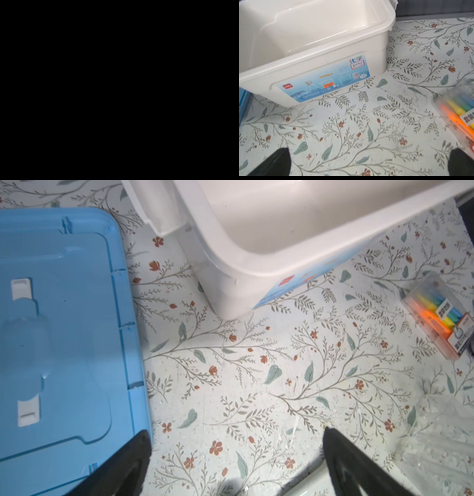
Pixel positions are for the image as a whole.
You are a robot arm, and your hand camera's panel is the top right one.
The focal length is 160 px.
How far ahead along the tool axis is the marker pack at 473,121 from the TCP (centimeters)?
16.8 centimeters more.
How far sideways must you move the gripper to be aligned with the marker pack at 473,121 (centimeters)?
Maybe 20.1 centimeters right.
